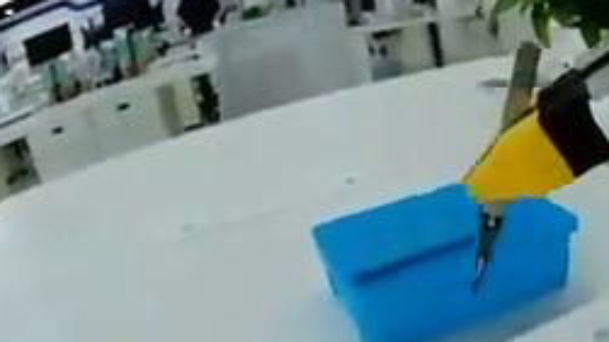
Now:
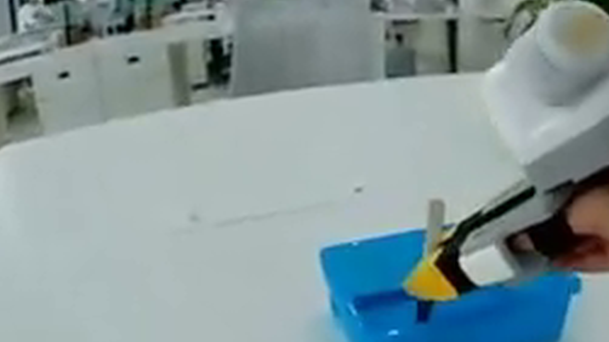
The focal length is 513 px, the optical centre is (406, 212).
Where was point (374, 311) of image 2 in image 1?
[374, 284]
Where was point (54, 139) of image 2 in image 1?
[53, 183]
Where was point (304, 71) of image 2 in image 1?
[292, 91]
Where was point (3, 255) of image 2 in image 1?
[8, 292]
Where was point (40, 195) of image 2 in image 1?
[41, 234]
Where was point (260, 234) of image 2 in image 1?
[256, 233]
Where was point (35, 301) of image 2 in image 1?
[40, 327]
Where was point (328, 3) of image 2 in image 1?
[307, 24]
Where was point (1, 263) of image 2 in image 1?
[6, 298]
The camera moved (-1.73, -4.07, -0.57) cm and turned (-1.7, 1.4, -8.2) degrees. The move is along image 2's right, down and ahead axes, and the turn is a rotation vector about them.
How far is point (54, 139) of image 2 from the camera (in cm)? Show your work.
Same point in image 1: (53, 183)
Lens distortion: too large to triangulate
Estimated depth ≈ 87.2 cm
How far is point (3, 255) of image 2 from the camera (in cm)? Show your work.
Same point in image 1: (8, 292)
Lens distortion: too large to triangulate
Estimated depth ≈ 48.0 cm
